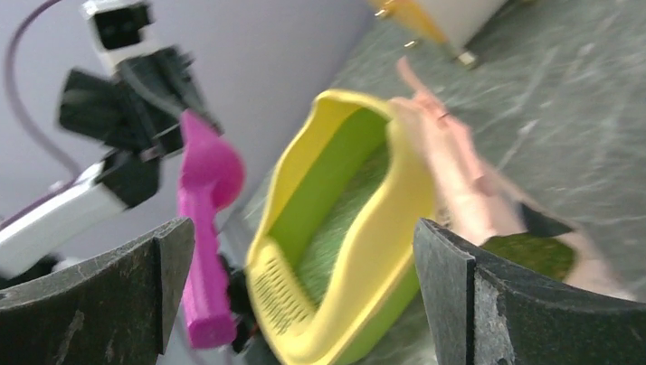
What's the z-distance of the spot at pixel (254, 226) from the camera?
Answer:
86.2 cm.
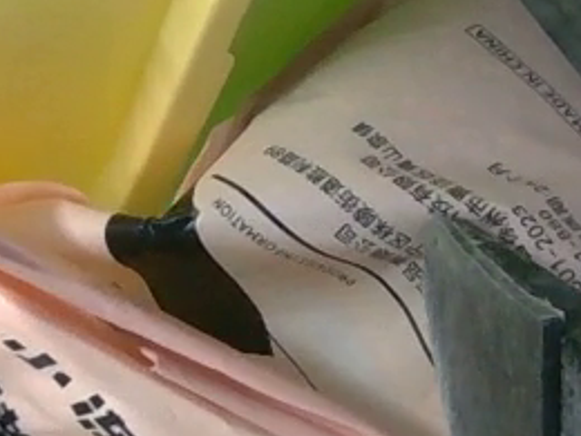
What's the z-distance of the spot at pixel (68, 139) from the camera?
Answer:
19.5 cm.
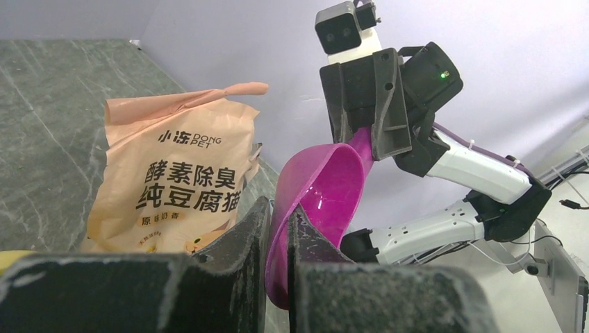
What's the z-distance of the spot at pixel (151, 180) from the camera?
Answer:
28.8 cm.
